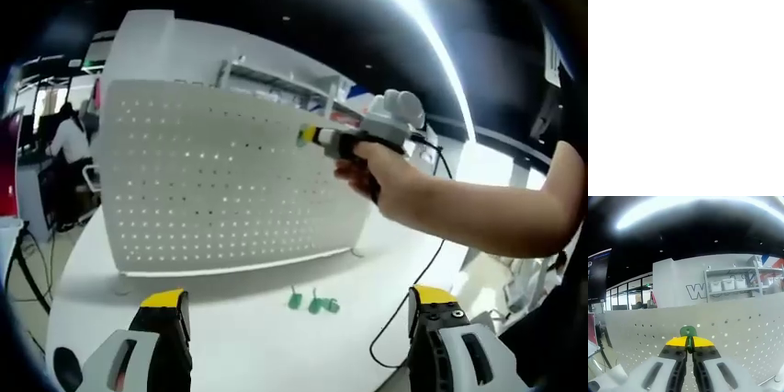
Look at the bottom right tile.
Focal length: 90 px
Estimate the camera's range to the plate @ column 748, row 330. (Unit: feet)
Approximately 0.4 ft.
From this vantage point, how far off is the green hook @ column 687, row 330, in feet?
Approximately 0.4 ft.
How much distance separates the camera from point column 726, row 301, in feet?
Approximately 0.5 ft.
